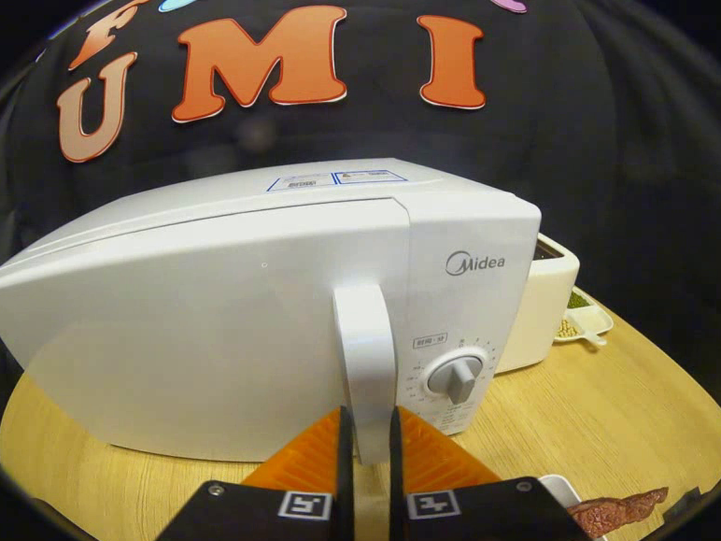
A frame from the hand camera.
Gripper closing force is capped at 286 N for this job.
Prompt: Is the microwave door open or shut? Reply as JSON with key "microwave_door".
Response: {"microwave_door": "shut"}

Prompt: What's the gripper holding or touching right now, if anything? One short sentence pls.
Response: The gripper's fingers are around the lower end of the microwave's door handle.

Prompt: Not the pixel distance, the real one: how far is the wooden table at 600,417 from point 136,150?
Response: ~36.7 inches

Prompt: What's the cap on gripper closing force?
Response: 286 N

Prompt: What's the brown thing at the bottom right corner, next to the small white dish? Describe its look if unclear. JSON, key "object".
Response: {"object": "flat reddish-brown piece that looks like a strip of meat"}

